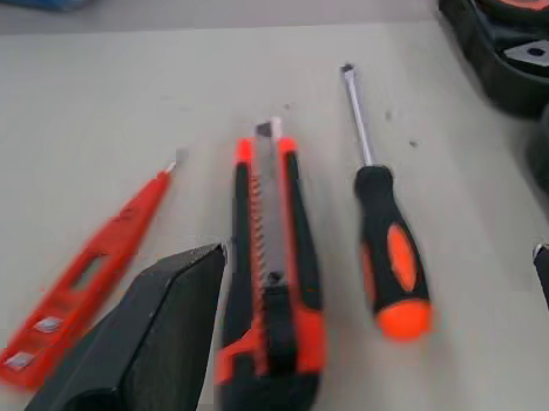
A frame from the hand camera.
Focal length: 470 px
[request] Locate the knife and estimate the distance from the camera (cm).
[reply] (269,293), 18.0 cm
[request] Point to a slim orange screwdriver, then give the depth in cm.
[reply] (81,275), 18.7 cm
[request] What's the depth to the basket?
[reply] no basket in view
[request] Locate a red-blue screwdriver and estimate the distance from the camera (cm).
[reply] not visible
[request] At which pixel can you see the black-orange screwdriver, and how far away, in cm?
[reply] (385,246), 20.3 cm
